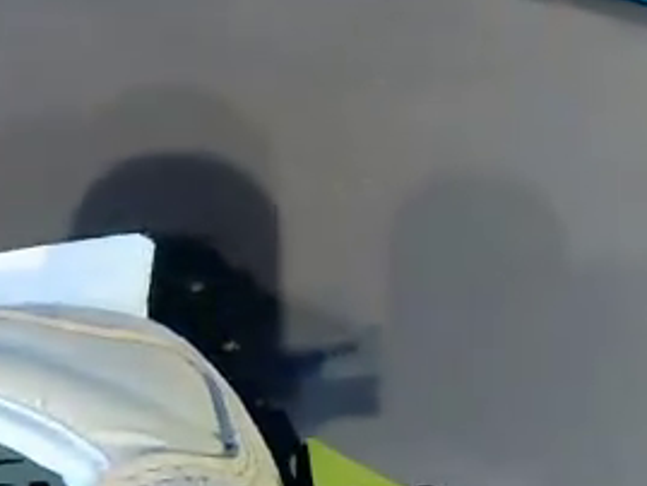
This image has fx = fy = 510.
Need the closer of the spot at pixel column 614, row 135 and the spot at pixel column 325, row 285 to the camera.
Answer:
The spot at pixel column 325, row 285
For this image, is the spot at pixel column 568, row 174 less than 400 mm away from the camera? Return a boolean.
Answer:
True
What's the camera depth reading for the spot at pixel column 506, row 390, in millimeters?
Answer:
Approx. 201 mm
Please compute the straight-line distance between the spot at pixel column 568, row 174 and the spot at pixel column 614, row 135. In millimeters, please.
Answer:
Approx. 39 mm
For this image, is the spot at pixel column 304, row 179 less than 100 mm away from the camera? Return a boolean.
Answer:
False
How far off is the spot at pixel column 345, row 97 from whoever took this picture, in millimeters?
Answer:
Approx. 172 mm
